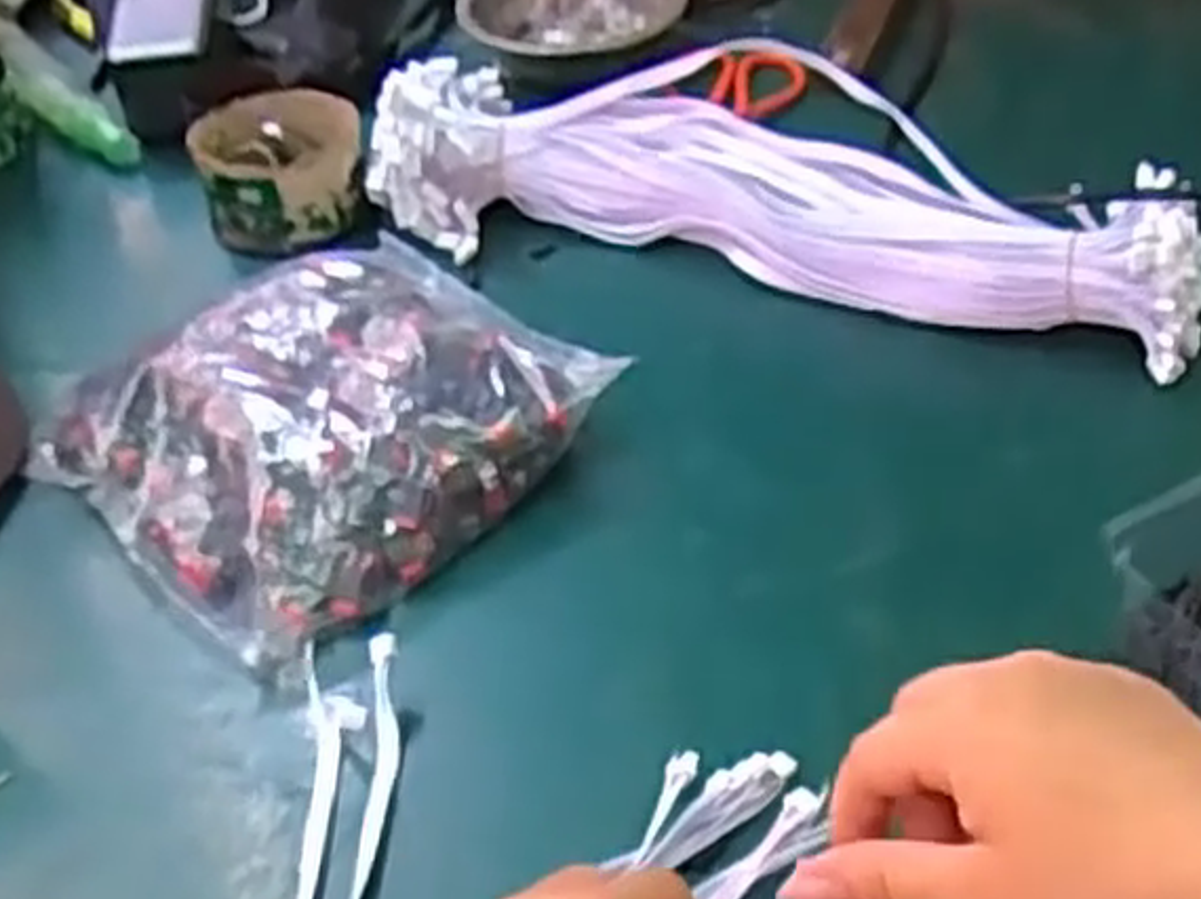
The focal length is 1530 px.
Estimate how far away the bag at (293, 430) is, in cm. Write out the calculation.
Edge pixels: (450, 273), (159, 591)
Real span ≈ 17.7 cm
Apparent span = √((450 - 159)² + (591 - 273)²) = 431 px
Distance = focal length × real span / apparent span = 1530 × 17.7 / 431 = 62.8 cm
